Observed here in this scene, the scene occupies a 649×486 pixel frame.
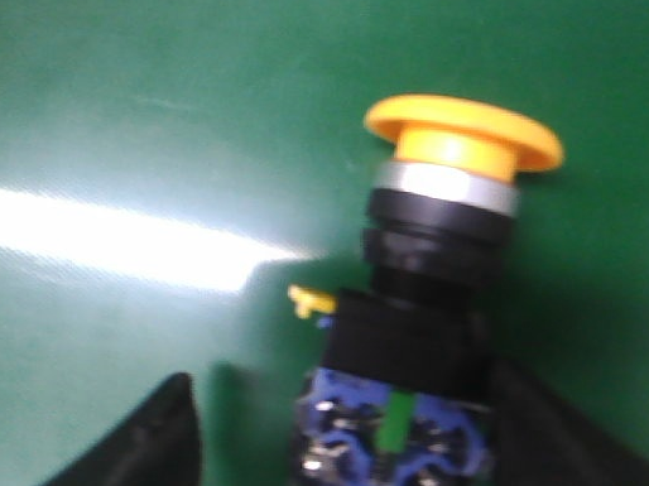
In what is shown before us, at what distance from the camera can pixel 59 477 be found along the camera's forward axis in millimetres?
81

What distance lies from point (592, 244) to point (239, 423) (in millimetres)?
90

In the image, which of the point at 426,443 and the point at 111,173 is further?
the point at 111,173

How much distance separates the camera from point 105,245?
5.62 inches

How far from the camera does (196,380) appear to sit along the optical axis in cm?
14.0

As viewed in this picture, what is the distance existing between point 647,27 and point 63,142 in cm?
13.7

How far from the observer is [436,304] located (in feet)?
0.363

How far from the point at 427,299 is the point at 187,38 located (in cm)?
8.4

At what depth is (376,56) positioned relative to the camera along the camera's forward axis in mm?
144

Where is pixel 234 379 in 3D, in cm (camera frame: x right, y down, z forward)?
(-2.0, 3.1, 14.0)

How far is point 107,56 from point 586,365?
13.0 centimetres

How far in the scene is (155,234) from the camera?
0.468ft

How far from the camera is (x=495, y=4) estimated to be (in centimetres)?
14.4

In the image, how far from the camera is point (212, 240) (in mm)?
142

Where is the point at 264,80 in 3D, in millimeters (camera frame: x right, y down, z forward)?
(-14, -38, 145)

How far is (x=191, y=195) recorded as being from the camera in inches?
5.62

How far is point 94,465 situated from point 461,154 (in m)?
0.077

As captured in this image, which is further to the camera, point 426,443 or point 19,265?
point 19,265

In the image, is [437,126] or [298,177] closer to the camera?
[437,126]

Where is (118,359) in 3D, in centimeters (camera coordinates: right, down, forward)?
(-4.6, 2.6, 14.1)
